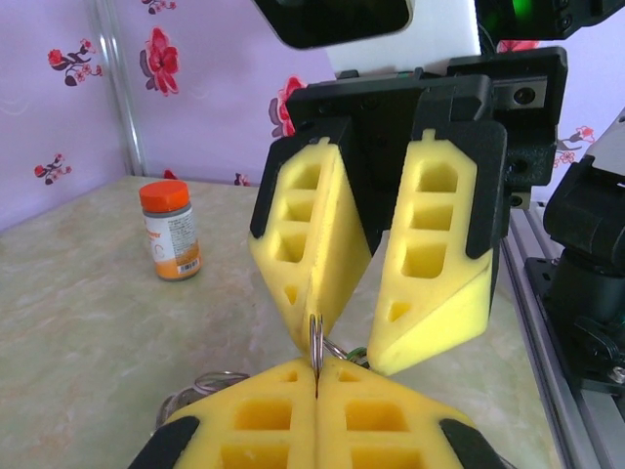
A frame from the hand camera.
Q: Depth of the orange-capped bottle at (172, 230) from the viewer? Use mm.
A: 422 mm
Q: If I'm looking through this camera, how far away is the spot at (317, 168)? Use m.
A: 0.123 m
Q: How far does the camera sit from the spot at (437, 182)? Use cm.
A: 10.9 cm
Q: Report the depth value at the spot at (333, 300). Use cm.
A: 12.3 cm
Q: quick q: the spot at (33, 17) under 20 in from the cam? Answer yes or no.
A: No
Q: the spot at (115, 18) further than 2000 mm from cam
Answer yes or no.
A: No
